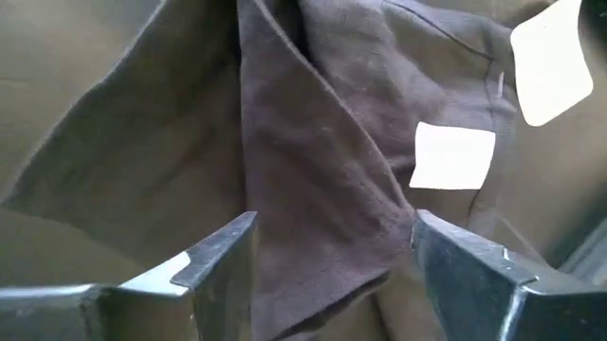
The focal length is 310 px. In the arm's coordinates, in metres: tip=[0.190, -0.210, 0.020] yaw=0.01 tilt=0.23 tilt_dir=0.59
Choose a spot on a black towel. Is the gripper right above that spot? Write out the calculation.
Black towel: pixel (322, 180)
Going straight down, the gripper lands at: (327, 209)
Error right in the picture ≈ -0.002 m
Error up in the picture ≈ 0.012 m
Picture right, in the arm's axes = (cos(yaw), sin(yaw)) = (cos(0.01), sin(0.01)) = (1.000, 0.010)
Picture up, in the arm's axes = (-sin(yaw), cos(yaw)) = (-0.010, 1.000)
Move = error right × picture right + error up × picture up = -0.002 × (1.000, 0.010) + 0.012 × (-0.010, 1.000) = (-0.002, 0.012) m
New position = tip + move = (0.190, -0.210) + (-0.002, 0.012) = (0.188, -0.198) m
Distance to move = √((-0.002)² + 0.012²) = 0.012 m
Lined up (within 0.02 m)? 0.012 < 0.02, so yes
